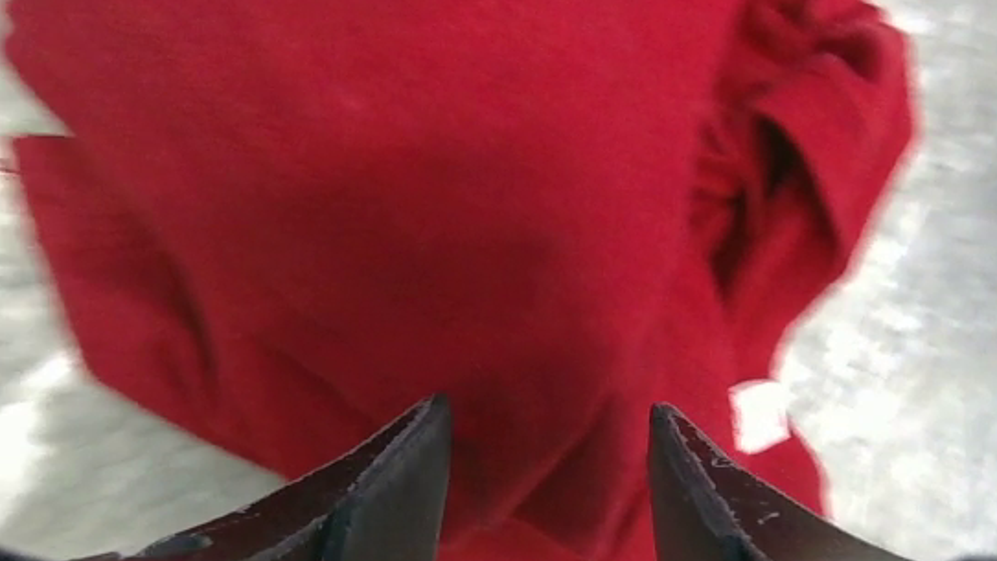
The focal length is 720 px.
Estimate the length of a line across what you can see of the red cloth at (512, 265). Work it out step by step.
Real size ≈ 19.6 cm
Opposite edges: (52, 265), (845, 265)
Size in pixels = 845 - 52 = 793 px
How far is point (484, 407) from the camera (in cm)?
15.6
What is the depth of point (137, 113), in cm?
13.5
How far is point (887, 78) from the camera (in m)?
0.196
